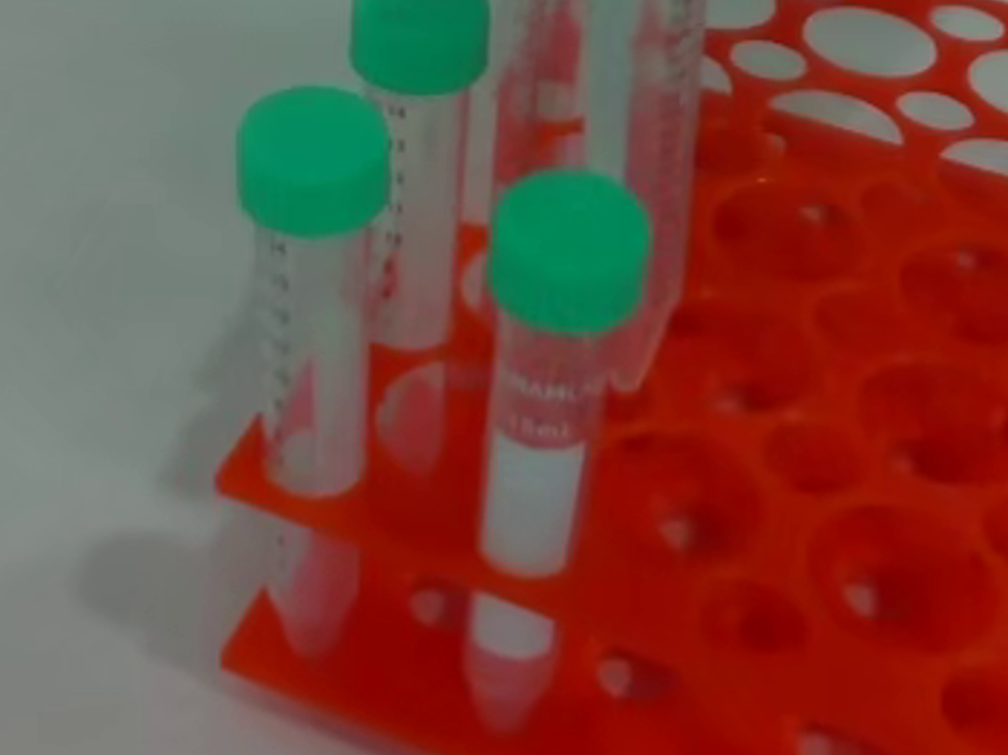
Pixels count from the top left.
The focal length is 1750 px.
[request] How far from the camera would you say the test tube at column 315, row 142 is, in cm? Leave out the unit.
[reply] 23.2
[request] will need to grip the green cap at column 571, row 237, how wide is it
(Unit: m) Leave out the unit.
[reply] 0.020
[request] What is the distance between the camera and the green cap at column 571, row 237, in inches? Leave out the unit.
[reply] 8.7
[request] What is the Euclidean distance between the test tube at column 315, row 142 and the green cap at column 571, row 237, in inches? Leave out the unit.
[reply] 1.5
